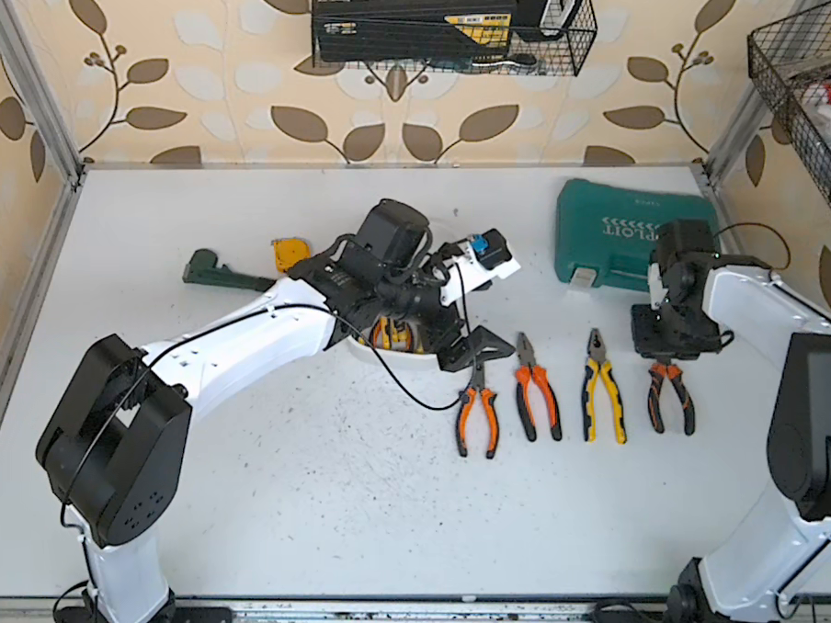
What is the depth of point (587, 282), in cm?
105.0
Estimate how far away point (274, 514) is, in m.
0.854
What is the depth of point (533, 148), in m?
1.236
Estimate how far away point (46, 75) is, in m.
1.118
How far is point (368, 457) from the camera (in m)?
0.897
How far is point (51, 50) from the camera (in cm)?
108.7
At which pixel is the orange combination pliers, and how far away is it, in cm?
(528, 369), 96.1 cm
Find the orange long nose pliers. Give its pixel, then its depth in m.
(468, 394), 0.935 m
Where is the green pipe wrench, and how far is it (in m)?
(202, 266), 1.070 m
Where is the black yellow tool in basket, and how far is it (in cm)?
(496, 12), 82.8 cm
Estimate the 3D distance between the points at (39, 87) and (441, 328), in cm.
80.2
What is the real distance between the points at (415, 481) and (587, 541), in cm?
22.0
